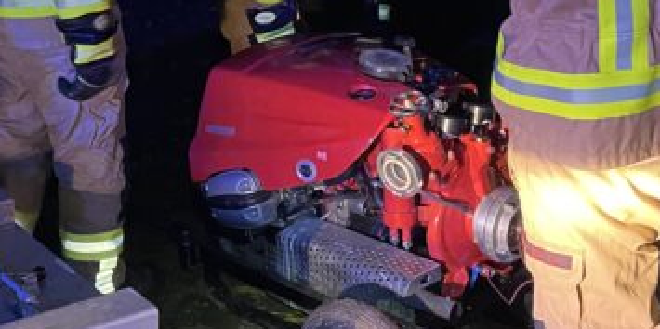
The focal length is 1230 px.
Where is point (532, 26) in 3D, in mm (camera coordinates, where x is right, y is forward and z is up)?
(497, 3074, 341)

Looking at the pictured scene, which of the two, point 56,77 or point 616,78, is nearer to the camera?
point 616,78

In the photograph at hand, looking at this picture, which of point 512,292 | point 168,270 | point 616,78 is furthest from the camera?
point 168,270

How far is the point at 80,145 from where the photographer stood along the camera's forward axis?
438cm

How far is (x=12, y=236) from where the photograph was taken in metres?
3.68

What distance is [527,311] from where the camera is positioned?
14.0 feet

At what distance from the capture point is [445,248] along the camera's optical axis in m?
3.94

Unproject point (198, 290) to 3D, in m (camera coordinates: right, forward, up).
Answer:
(-0.53, 4.89, -0.50)

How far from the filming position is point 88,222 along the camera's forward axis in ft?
14.7

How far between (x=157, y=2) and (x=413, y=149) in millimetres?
5188

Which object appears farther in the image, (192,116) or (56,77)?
(192,116)

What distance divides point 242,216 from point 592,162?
159 cm

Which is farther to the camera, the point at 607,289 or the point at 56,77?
the point at 56,77

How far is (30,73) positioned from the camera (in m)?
4.31

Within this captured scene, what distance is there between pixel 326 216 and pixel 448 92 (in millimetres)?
616

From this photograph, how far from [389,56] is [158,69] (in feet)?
11.5

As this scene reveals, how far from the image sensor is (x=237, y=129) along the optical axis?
433cm

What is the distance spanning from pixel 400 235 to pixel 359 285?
0.21m

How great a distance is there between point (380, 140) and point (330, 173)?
21 cm

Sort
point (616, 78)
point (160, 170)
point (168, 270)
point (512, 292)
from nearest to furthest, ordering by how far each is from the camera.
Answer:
point (616, 78) < point (512, 292) < point (168, 270) < point (160, 170)

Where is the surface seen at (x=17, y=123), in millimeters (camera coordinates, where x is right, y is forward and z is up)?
(-1172, 4516, 150)

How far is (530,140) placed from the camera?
3152mm

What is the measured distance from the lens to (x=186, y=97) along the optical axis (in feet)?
22.7
